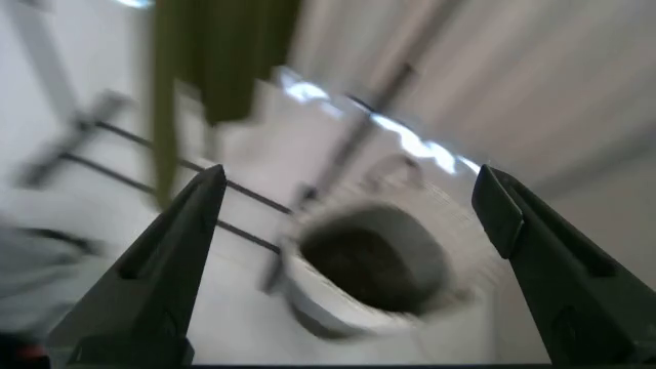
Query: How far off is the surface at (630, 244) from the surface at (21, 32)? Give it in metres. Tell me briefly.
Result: It's about 2.05 meters.
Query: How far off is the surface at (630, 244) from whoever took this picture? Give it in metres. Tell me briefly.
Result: Somewhere near 0.95 meters.
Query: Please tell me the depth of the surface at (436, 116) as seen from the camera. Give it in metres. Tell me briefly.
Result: Around 1.47 meters.
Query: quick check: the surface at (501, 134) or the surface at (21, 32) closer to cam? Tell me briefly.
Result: The surface at (21, 32), I think.
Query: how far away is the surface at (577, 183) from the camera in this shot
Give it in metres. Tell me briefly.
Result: It's roughly 1.22 meters from the lens.
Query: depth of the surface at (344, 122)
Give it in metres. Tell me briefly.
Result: It's about 1.47 meters away.
